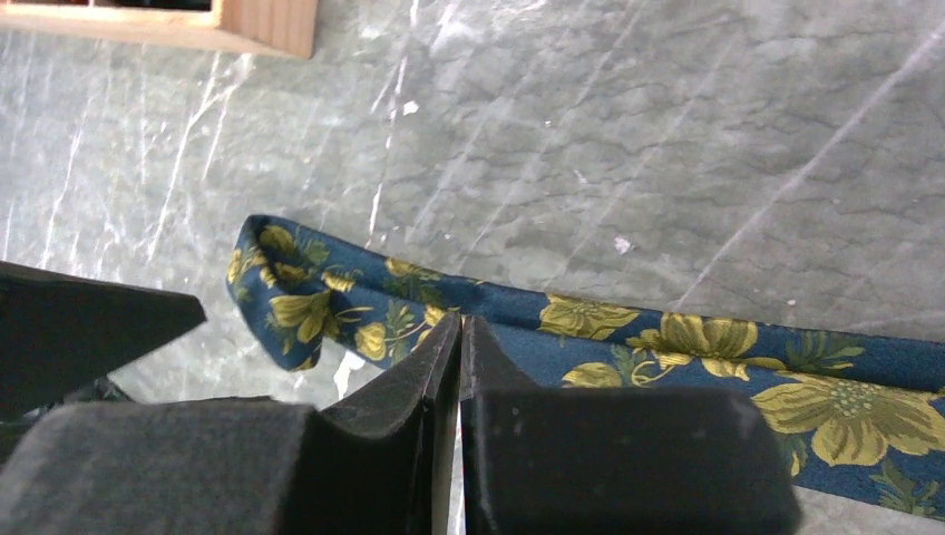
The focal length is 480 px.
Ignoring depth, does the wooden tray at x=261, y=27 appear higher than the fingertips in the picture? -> Yes
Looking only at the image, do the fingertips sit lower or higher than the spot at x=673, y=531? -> Higher
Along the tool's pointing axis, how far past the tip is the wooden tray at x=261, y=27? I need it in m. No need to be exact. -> 0.14 m
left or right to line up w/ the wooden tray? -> Left
